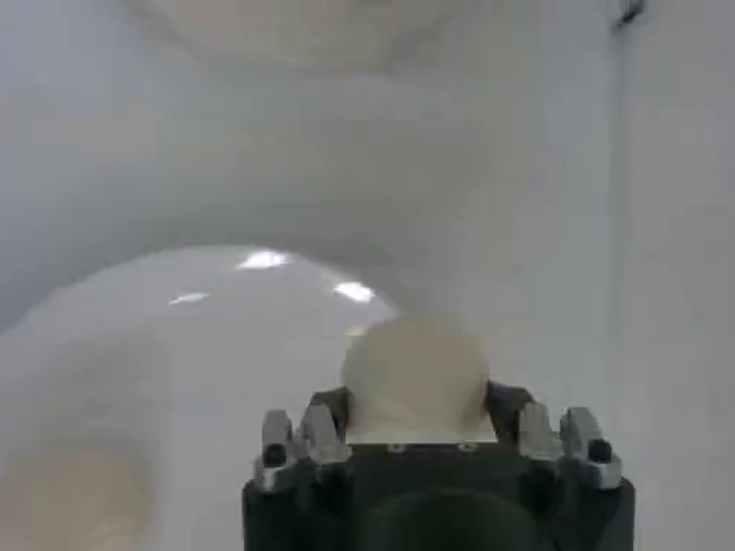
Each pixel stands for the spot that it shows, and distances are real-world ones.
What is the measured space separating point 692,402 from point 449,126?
0.270 metres

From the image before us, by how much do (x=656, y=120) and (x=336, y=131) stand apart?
267 millimetres

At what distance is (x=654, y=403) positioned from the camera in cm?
37.5

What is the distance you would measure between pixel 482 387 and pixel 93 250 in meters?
0.231

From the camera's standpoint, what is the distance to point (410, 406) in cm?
17.6

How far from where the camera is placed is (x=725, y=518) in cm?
31.6

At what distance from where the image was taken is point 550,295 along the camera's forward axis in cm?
38.3

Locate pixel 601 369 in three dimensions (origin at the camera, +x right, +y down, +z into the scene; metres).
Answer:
(0.194, 0.078, 0.398)

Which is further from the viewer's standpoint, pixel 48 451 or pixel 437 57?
pixel 437 57

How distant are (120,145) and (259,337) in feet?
0.449

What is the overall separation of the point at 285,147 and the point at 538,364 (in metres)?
0.247

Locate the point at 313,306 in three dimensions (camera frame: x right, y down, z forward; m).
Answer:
(-0.033, 0.019, 0.315)

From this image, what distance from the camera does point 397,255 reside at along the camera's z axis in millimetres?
346

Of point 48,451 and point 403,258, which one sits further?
point 403,258

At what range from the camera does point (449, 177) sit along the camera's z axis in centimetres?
36.1

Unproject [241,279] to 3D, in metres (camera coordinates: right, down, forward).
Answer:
(-0.075, 0.002, 0.303)

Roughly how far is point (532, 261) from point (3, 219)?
0.339m

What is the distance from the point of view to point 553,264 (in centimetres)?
38.4

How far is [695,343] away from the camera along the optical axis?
13.69 inches

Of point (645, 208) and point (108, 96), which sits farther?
point (645, 208)

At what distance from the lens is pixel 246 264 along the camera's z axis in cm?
30.2
